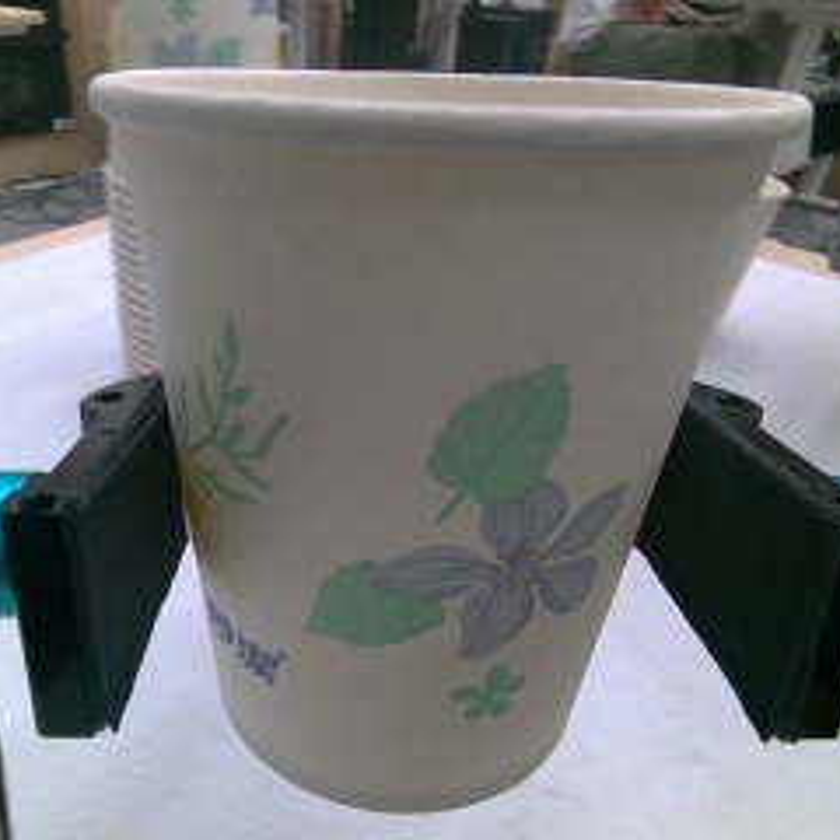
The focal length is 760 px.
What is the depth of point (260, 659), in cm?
9.0
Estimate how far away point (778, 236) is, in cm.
252.7
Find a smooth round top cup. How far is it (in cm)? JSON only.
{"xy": [257, 110], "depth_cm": 5.4}
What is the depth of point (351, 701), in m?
0.086
